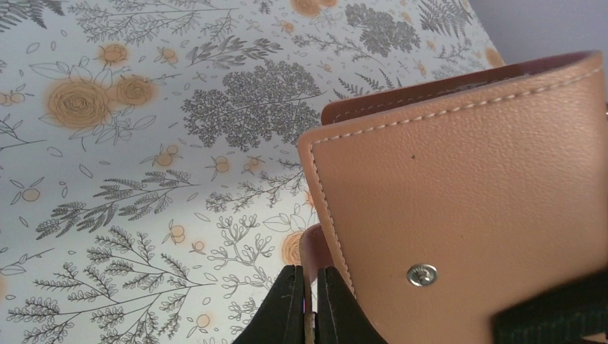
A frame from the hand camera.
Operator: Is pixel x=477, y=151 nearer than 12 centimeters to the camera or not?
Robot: yes
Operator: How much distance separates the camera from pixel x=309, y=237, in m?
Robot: 0.10 meters
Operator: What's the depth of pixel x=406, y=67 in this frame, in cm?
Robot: 43 centimeters
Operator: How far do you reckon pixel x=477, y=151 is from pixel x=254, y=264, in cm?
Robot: 22 centimeters
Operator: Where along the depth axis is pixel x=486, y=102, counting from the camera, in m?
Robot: 0.07 meters
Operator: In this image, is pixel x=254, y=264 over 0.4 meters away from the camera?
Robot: no
